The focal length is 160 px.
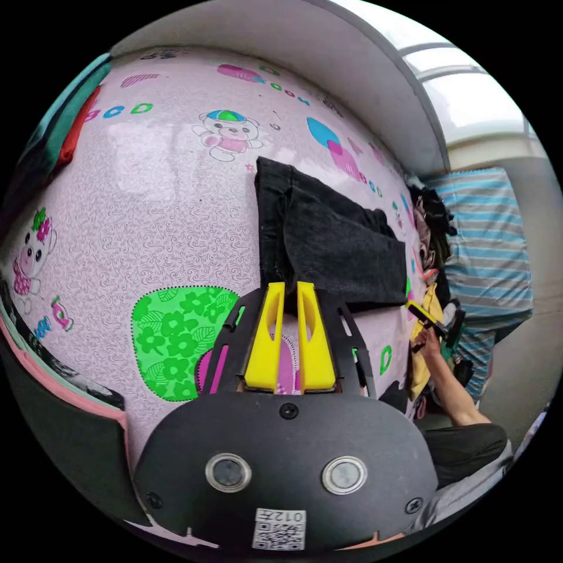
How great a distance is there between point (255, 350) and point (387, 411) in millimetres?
62

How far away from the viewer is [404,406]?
33.8 centimetres

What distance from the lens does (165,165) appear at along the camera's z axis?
158 millimetres

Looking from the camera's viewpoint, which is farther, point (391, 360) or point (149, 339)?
point (391, 360)

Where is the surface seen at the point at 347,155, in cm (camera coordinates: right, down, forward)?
(20.9, -42.9, 42.3)

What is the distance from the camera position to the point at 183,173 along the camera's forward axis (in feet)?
0.57

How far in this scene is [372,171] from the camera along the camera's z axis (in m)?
0.53

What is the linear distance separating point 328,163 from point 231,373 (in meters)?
0.48

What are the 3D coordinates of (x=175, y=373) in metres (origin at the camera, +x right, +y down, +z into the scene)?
(-0.128, 0.103, 0.155)

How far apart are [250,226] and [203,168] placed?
116 millimetres

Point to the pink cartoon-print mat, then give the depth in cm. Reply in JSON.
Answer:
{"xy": [146, 204], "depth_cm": 14.9}

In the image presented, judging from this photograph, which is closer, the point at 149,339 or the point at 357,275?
the point at 149,339

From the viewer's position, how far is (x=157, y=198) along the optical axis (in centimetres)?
15.6

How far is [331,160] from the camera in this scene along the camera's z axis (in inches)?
14.30

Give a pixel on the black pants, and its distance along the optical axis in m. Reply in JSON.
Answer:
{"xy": [338, 246], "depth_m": 0.292}

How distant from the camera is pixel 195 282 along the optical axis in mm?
181

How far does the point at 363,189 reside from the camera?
0.45 m

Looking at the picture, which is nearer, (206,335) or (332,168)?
(206,335)

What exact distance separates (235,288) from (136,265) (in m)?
0.13
